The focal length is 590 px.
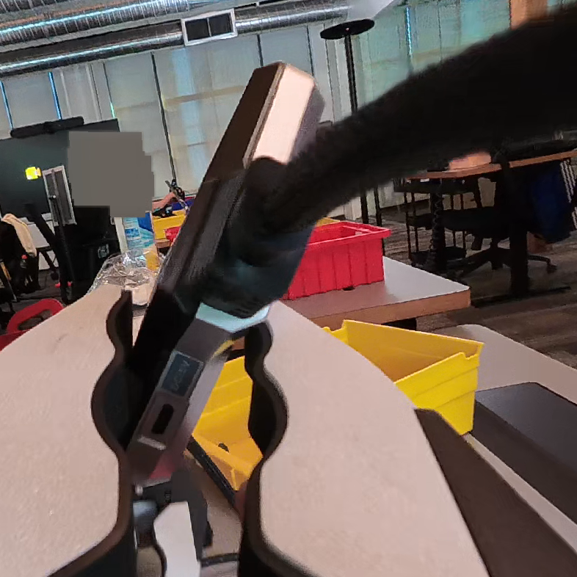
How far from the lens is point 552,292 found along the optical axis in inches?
150.10

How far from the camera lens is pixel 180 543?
0.383 m

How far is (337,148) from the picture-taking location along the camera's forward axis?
0.070 metres

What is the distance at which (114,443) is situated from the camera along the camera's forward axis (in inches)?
3.57

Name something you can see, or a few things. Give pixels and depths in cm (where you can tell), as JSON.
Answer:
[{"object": "yellow bin", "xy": [420, 362]}, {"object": "switch", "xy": [206, 271], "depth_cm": 9.3}, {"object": "red bin", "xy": [335, 255], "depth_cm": 119.5}, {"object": "thick black cable", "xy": [557, 95]}]

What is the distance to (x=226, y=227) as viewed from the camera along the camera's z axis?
0.092 metres

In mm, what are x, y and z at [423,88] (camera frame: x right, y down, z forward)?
(11, -18, 59)

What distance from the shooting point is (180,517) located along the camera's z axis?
1.289 feet

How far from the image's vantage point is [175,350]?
107 mm

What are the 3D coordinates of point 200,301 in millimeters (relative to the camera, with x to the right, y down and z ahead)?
(-16, 2, 97)

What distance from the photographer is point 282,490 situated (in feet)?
0.255
